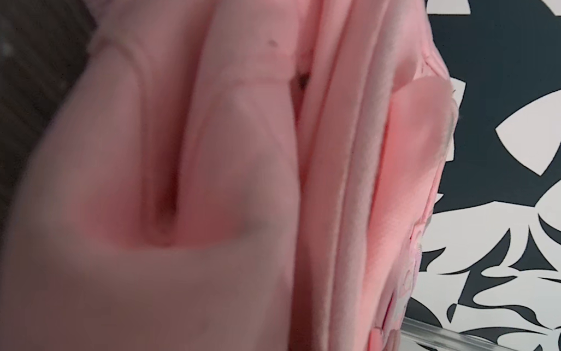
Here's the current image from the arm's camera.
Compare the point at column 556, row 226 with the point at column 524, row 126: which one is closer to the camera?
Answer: The point at column 524, row 126
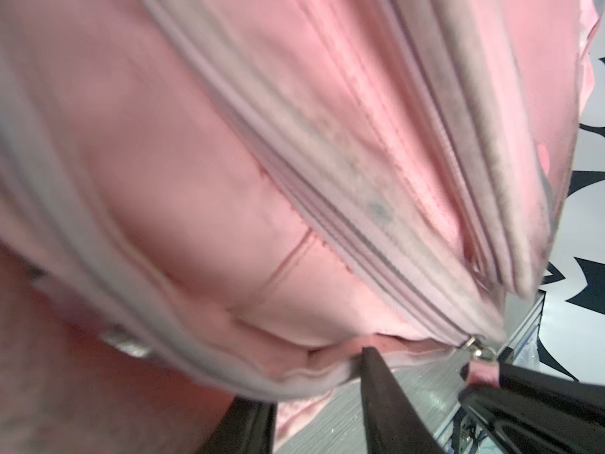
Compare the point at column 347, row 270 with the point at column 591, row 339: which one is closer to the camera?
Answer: The point at column 347, row 270
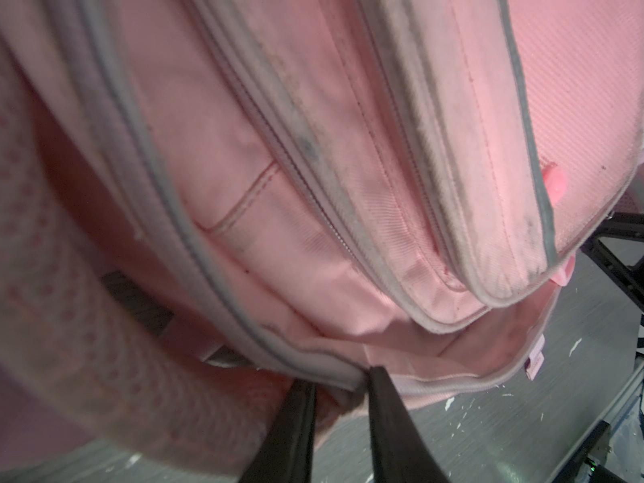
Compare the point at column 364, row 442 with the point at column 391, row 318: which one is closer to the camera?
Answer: The point at column 391, row 318
